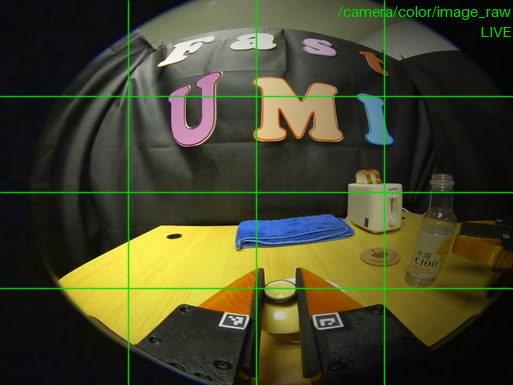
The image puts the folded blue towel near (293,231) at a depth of 18 inches.
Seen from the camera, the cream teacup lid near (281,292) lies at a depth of 4 inches.
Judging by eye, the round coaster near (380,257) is 10 inches from the camera.
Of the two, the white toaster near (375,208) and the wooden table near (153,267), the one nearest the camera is the wooden table.
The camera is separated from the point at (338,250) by 13 inches.
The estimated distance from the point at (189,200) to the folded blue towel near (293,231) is 16 inches.
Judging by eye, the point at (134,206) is 22 inches from the camera.
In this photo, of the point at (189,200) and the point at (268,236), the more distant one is the point at (189,200).
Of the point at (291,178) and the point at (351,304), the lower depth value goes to the point at (351,304).
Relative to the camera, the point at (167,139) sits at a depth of 23 inches.
